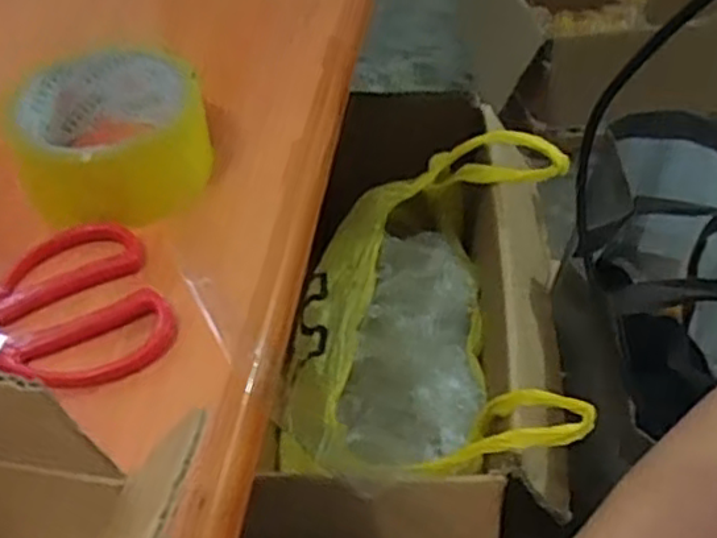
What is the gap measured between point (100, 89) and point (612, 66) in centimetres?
101.8

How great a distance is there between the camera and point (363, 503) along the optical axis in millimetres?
479

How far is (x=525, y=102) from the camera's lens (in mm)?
1386

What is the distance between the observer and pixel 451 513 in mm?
477

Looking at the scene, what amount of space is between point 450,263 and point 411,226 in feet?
0.263

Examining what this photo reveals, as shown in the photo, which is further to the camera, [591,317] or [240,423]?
[591,317]

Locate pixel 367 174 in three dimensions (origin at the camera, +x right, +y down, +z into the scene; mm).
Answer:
(7, -81, 695)

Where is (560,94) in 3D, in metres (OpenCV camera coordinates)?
(0.339, -0.293, 1.353)

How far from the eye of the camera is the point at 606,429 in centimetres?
56.7

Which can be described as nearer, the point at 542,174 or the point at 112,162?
the point at 112,162

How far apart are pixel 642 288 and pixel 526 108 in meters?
0.891

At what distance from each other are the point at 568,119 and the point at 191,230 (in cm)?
112.8

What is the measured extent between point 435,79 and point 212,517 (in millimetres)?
1453

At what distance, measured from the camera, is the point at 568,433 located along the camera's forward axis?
1.441 feet

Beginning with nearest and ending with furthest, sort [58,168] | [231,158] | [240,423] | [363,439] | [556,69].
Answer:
[240,423] → [58,168] → [231,158] → [363,439] → [556,69]

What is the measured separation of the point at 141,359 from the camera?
1.138 ft

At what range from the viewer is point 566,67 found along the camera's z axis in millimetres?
1299

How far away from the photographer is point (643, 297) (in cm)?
55.7

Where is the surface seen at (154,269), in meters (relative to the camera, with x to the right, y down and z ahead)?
(-0.095, 0.000, 0.381)

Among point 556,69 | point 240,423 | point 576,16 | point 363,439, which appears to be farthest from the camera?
point 576,16

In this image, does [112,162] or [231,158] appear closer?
[112,162]

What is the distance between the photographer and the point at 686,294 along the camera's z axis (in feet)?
1.824

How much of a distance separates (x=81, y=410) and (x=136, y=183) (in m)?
0.118
